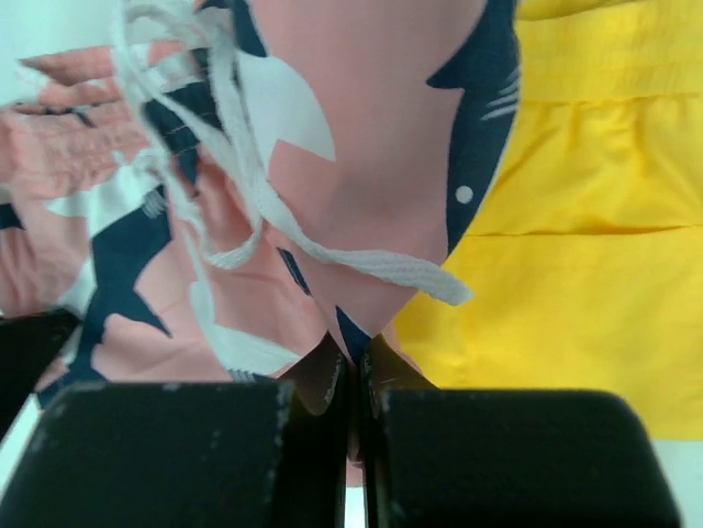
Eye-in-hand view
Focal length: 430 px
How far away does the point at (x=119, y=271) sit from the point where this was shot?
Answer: 9 in
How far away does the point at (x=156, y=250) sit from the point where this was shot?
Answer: 9 in
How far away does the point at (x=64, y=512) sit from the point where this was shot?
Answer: 1 in
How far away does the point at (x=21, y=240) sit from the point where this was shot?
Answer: 9 in
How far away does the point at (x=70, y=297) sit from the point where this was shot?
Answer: 9 in
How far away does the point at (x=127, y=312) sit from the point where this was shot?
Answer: 9 in
